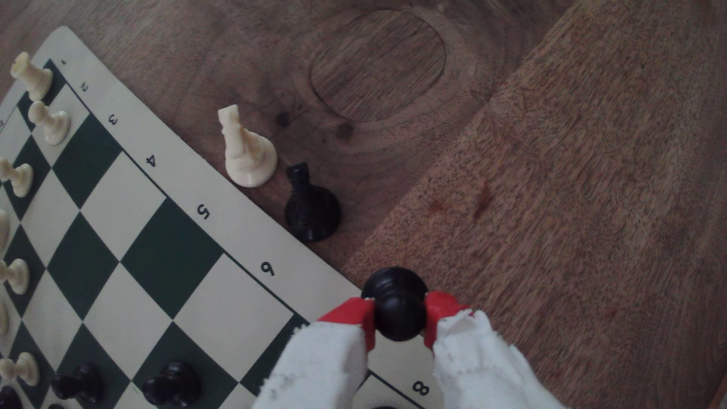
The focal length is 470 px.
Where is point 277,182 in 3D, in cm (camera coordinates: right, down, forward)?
(-4.2, -1.3, 18.3)

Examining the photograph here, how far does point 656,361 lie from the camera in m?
0.17

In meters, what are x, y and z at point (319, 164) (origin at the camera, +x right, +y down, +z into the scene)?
(-0.025, -0.020, 0.185)

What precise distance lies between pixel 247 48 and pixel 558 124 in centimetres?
14.7

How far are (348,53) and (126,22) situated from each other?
13.4 cm

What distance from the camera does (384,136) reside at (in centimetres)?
18.9

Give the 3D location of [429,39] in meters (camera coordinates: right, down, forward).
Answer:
(0.022, -0.081, 0.202)

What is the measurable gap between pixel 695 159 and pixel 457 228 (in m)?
0.14

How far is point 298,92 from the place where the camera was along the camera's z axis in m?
0.19

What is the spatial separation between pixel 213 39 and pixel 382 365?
16.7cm

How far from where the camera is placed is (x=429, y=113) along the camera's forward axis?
0.19 meters

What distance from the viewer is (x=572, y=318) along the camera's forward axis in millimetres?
172

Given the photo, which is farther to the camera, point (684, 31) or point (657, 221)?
point (684, 31)

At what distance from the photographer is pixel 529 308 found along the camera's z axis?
0.17 meters

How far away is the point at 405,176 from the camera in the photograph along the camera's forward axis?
0.18 metres

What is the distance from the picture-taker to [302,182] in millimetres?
147

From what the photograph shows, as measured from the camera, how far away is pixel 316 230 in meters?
0.17

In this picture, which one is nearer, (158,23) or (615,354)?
(615,354)

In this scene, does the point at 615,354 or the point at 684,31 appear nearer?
the point at 615,354

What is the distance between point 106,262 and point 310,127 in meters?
0.11

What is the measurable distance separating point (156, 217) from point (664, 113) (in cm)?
25.3
